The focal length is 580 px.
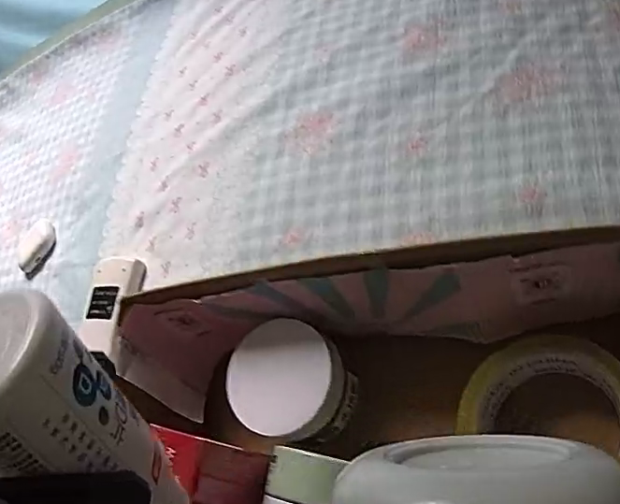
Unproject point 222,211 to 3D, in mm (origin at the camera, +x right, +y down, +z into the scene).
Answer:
(-75, -35, 483)

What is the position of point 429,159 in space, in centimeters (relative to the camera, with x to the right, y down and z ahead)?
(8.3, -6.8, 40.7)

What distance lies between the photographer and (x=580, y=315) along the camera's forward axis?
29.3 cm

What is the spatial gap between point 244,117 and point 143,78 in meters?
0.211

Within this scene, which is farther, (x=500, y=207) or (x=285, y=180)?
(x=285, y=180)

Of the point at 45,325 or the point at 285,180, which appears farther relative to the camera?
the point at 285,180

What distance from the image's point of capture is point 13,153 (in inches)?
29.78

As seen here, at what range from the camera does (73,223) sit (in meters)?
0.598

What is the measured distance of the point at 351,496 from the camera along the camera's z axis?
0.276ft

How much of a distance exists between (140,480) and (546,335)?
20.8 centimetres

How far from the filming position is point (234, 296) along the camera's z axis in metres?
0.325

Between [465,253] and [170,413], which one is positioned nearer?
[465,253]

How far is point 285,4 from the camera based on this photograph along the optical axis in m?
0.587

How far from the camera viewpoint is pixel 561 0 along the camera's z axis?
0.427 metres

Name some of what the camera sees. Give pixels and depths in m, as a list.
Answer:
- yellow tape roll (554, 402): 0.290 m
- red packet (208, 472): 0.276 m
- checked bedspread (385, 93): 0.452 m
- pale green lid (301, 472): 0.280 m
- white-lidded jar (282, 379): 0.321 m

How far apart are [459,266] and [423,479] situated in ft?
0.636

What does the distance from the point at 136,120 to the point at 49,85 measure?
0.294 m

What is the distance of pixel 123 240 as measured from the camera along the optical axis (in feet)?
1.766
